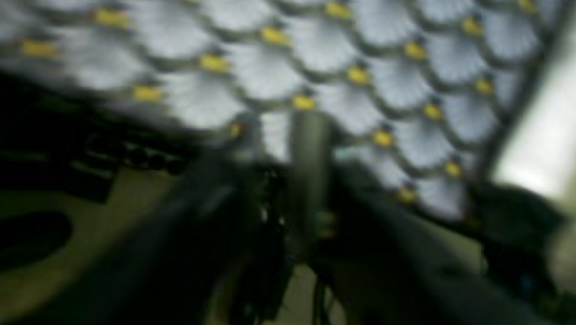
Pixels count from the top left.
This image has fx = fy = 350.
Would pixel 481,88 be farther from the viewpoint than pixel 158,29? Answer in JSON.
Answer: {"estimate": true}
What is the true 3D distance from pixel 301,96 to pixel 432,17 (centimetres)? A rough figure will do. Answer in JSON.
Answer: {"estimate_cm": 7}
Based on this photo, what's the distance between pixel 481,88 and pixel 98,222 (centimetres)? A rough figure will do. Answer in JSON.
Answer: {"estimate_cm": 90}
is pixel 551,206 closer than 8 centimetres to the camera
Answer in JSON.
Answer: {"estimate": false}
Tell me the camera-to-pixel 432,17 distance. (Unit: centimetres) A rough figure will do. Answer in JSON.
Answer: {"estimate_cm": 15}
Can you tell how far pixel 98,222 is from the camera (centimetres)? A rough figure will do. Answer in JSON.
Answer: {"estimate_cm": 85}
